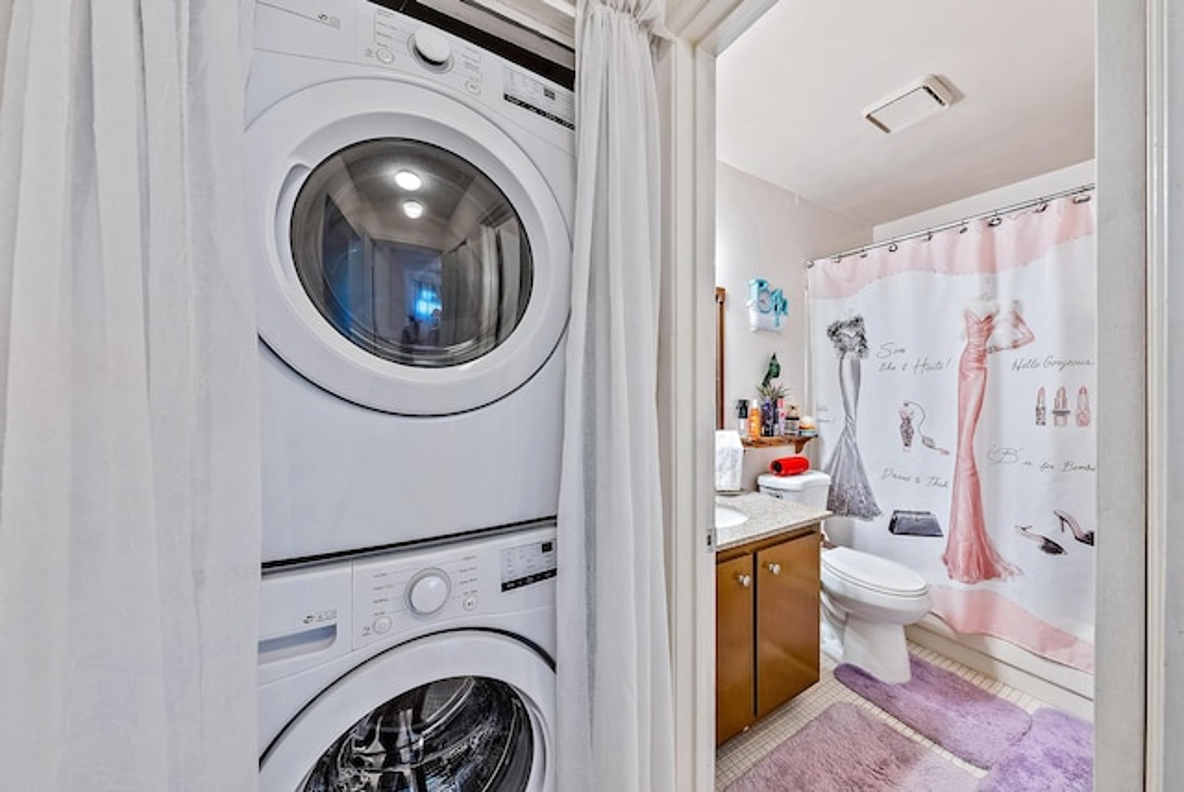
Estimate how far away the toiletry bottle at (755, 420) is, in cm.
218.8
